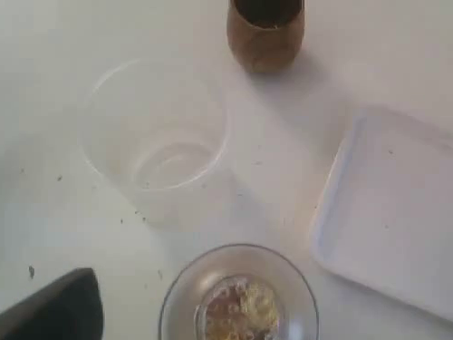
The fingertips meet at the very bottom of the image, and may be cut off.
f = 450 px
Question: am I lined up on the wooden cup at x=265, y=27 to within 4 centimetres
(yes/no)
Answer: no

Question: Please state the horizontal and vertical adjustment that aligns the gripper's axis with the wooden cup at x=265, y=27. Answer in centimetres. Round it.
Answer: left: 1 centimetre; up: 8 centimetres

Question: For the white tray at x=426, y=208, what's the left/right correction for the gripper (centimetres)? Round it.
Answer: right: 14 centimetres

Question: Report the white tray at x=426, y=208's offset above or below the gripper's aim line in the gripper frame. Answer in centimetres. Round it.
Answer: down: 8 centimetres

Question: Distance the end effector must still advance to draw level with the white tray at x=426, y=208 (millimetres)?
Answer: ~290 millimetres

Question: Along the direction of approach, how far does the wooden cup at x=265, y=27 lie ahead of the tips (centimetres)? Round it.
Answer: ~33 centimetres

